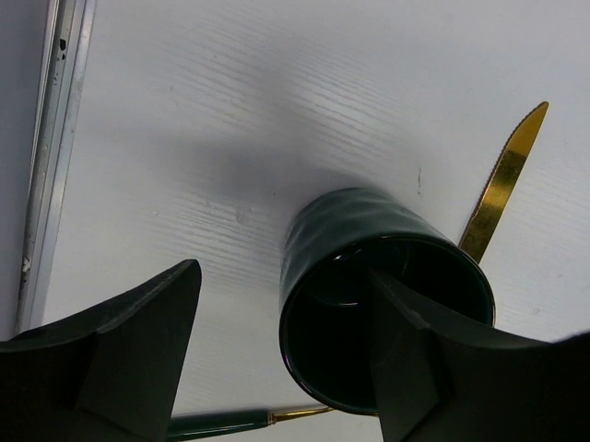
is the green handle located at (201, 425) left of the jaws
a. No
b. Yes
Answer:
b
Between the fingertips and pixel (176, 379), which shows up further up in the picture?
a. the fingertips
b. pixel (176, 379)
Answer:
a
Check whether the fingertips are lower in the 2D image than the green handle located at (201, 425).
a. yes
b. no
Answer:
b
